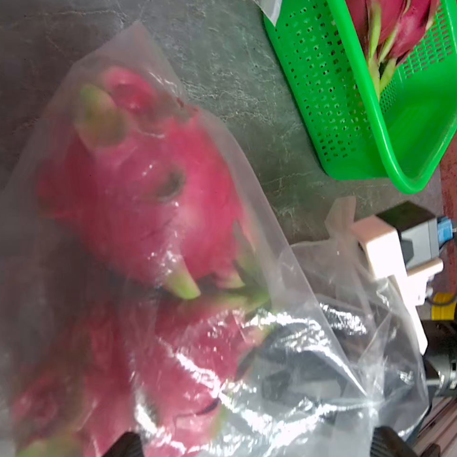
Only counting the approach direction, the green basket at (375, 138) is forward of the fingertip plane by 24.0 centimetres.
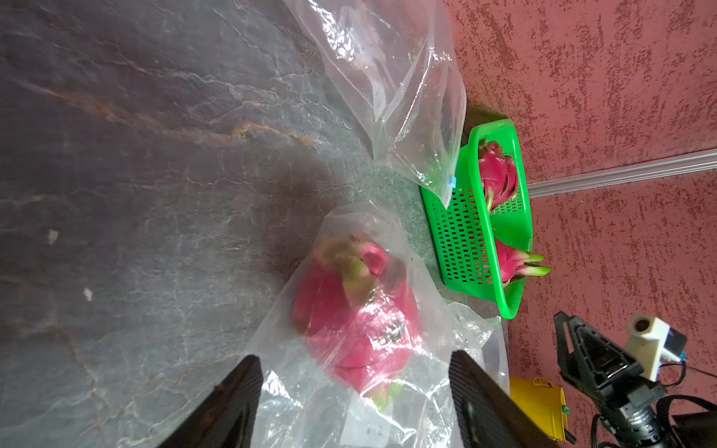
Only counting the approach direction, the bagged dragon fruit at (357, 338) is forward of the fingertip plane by 4.1 centimetres.
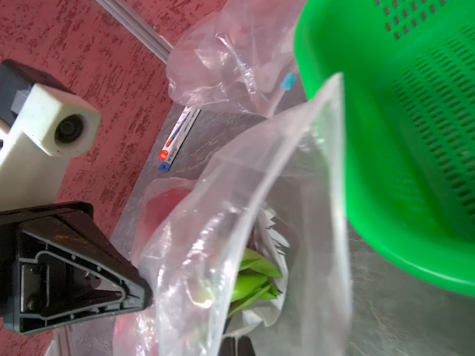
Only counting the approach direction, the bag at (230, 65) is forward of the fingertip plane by 31.4 centimetres.
